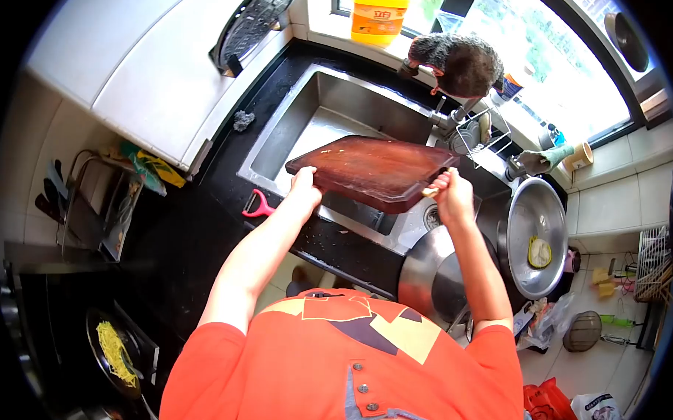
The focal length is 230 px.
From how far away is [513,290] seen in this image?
486mm

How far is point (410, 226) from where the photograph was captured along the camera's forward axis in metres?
0.707

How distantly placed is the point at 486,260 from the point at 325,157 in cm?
45.8

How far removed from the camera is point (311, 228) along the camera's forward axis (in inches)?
21.26

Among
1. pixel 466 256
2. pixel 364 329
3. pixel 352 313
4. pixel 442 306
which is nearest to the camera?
pixel 364 329

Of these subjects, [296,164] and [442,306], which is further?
[296,164]

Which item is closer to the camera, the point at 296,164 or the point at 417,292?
the point at 417,292

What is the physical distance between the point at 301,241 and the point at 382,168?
25.1cm

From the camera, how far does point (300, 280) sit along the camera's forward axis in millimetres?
1243

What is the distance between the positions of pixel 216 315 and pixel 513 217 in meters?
0.755

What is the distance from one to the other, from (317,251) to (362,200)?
0.627 feet

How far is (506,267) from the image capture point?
49.1 centimetres

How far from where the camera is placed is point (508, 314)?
0.280 metres

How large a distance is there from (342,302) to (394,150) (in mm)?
406

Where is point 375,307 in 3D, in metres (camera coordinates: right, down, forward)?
(0.057, 0.143, 0.311)

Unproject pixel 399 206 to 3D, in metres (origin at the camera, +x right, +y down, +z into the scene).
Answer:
(0.105, -0.006, 0.369)

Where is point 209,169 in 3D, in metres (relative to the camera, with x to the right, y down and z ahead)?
(-0.357, -0.117, 0.565)

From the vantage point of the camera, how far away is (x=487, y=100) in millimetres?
511

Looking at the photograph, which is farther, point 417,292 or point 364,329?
point 417,292

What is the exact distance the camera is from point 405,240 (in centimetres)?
70.3

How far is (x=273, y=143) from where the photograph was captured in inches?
23.85

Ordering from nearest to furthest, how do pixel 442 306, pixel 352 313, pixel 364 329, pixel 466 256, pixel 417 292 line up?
1. pixel 364 329
2. pixel 352 313
3. pixel 466 256
4. pixel 442 306
5. pixel 417 292

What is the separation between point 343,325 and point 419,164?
0.360m
